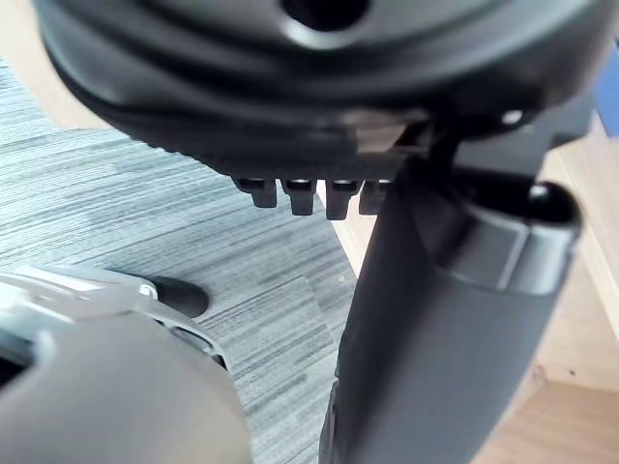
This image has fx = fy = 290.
Input: Is the spot at pixel (56,132) nearer to the camera than the spot at pixel (73,368), or the other way round?
Output: the spot at pixel (73,368)
Input: Would you say the spot at pixel (252,180) or the spot at pixel (14,245) is farther from the camera?
Output: the spot at pixel (14,245)
Input: Need the farther of the spot at pixel (84,431) and the spot at pixel (240,420) from the camera.
Output: the spot at pixel (240,420)
Input: In the actual world, the spot at pixel (240,420) is how far from the spot at pixel (133,350)? Give it in centimetres.
Output: about 7.5 cm
